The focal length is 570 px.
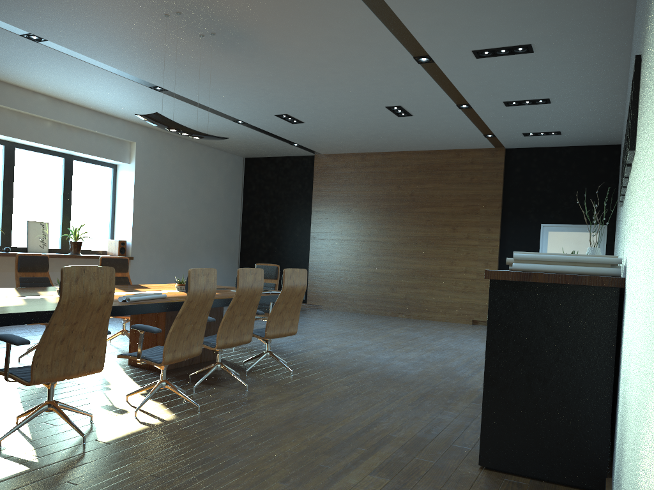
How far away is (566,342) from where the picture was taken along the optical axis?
328 centimetres

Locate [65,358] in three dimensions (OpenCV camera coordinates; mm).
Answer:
(-1658, 557, 3586)

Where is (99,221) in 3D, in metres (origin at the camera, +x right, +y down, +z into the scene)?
(-4.53, -1.00, 11.27)

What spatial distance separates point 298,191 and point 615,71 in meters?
8.19

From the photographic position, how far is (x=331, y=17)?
5795mm

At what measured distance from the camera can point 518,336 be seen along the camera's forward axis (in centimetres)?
340

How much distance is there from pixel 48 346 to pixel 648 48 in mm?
3466

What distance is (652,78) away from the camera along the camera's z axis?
179 centimetres

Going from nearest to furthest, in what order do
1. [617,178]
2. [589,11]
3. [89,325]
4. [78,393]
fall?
[89,325] → [78,393] → [589,11] → [617,178]

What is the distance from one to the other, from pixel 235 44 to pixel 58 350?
4.52 m

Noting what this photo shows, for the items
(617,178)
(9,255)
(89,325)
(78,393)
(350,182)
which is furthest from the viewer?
(350,182)

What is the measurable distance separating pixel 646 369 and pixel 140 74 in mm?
8163

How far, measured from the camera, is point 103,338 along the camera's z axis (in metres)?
3.81

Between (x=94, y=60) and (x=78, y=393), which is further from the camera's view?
(x=94, y=60)

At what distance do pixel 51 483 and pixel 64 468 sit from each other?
21 cm

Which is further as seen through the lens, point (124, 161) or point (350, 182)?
point (350, 182)

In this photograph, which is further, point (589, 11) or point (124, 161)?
point (124, 161)

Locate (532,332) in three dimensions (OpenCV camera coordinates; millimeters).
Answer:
(1223, 366, 3360)

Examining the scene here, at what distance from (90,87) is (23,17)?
267cm

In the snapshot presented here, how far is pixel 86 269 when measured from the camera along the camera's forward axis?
139 inches

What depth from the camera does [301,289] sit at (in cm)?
601

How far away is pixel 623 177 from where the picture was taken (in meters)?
4.50

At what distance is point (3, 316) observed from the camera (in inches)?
139
